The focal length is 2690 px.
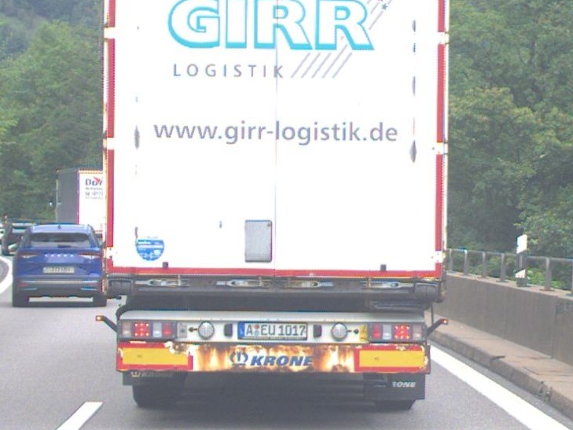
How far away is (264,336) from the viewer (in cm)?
1974

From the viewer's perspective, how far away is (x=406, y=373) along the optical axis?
64.2 feet

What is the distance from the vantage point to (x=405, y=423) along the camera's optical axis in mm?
21422

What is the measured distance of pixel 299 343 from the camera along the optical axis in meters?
19.7

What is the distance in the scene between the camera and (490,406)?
77.3ft

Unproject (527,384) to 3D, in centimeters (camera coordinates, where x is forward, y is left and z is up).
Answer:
(2667, -240, -168)

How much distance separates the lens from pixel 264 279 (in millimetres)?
19333

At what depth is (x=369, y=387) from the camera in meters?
21.2

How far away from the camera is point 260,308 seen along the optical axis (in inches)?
907

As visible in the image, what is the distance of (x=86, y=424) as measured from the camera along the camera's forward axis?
818 inches

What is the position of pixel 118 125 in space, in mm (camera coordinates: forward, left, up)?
(19221, 1196, 632)

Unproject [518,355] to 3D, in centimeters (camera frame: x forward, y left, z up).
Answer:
(3014, -261, -157)
